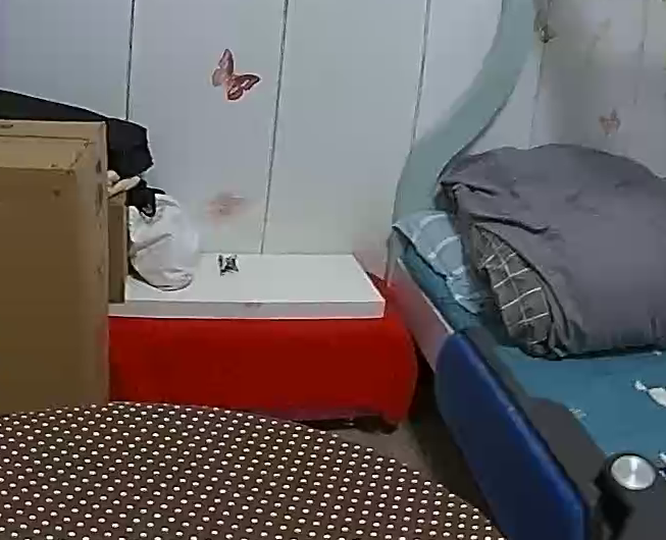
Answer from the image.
**Find the red bench and give the pixel. Write "skip" for anything that's not in the picture.**
(260, 360)

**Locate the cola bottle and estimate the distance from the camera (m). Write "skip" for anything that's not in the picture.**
skip

